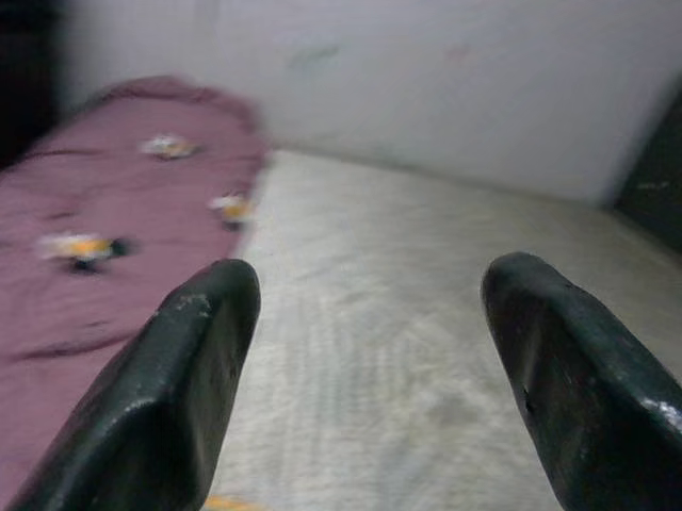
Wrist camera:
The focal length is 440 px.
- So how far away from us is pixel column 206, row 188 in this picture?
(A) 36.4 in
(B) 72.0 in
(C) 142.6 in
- A
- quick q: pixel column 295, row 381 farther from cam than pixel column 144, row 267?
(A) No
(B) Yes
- A
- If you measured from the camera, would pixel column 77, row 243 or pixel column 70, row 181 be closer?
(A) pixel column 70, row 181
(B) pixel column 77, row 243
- B
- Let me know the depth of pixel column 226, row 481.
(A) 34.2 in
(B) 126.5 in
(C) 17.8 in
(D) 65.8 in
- C
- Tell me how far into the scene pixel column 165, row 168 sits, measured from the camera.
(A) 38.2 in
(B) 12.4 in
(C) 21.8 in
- A
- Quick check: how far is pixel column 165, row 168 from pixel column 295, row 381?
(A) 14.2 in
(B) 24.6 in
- B
